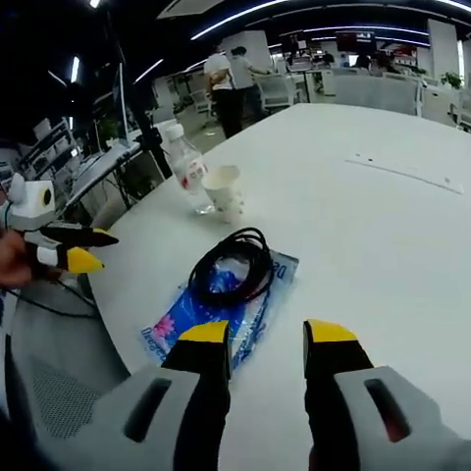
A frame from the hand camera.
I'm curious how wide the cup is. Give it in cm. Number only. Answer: 4.8
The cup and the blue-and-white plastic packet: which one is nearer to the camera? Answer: blue-and-white plastic packet
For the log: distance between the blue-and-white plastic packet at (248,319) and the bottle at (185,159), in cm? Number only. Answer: 26.4
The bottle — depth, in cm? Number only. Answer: 31.5
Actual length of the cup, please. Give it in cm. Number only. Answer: 9.4
